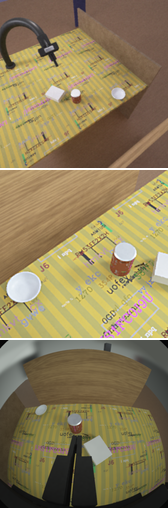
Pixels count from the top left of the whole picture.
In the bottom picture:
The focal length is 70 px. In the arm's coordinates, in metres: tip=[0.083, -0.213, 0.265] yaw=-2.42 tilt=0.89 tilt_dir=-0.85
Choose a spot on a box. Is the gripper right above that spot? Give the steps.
Box: at (97, 450)
Going straight down, the gripper lands at: (81, 454)
Offset right in the picture ≈ 0.081 m
Offset up in the picture ≈ 0.018 m
Picture right, in the arm's axes = (cos(yaw), sin(yaw)) = (cos(-2.42), sin(-2.42)) = (-0.751, -0.661)
Picture up, in the arm's axes = (-sin(yaw), cos(yaw)) = (0.661, -0.751)
Move = offset right × picture right + offset up × picture up = 0.081 × (-0.751, -0.661) + 0.018 × (0.661, -0.751) = (-0.049, -0.067) m
Target = tip + move = (0.083, -0.213) + (-0.049, -0.067) = (0.034, -0.280) m
Length of the move = √((-0.049)² + (-0.067)²) = 0.083 m
Lined up (within 0.02 m)? 0.083 ≥ 0.02, so no
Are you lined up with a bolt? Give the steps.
Bolt: at (87, 435)
Going straight down, the gripper lands at: (81, 454)
Offset right in the picture ≈ 0.034 m
Offset up in the picture ≈ 0.114 m
Picture right, in the arm's axes = (cos(yaw), sin(yaw)) = (cos(-2.42), sin(-2.42)) = (-0.751, -0.661)
Picture up, in the arm's axes = (-sin(yaw), cos(yaw)) = (0.661, -0.751)
Move = offset right × picture right + offset up × picture up = 0.034 × (-0.751, -0.661) + 0.114 × (0.661, -0.751) = (0.050, -0.108) m
Target = tip + move = (0.083, -0.213) + (0.050, -0.108) = (0.133, -0.321) m
Length of the move = √(0.050² + (-0.108)²) = 0.119 m
Lined up (within 0.02 m)? 0.119 ≥ 0.02, so no
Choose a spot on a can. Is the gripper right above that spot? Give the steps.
Can: at (75, 423)
Going straight down, the gripper lands at: (81, 454)
Offset right in the picture ≈ -0.029 m
Offset up in the picture ≈ 0.132 m
Picture right, in the arm's axes = (cos(yaw), sin(yaw)) = (cos(-2.42), sin(-2.42)) = (-0.751, -0.661)
Picture up, in the arm's axes = (-sin(yaw), cos(yaw)) = (0.661, -0.751)
Move = offset right × picture right + offset up × picture up = -0.029 × (-0.751, -0.661) + 0.132 × (0.661, -0.751) = (0.109, -0.080) m
Target = tip + move = (0.083, -0.213) + (0.109, -0.080) = (0.192, -0.293) m
Length of the move = √(0.109² + (-0.080)²) = 0.135 m
Lined up (within 0.02 m)? 0.135 ≥ 0.02, so no
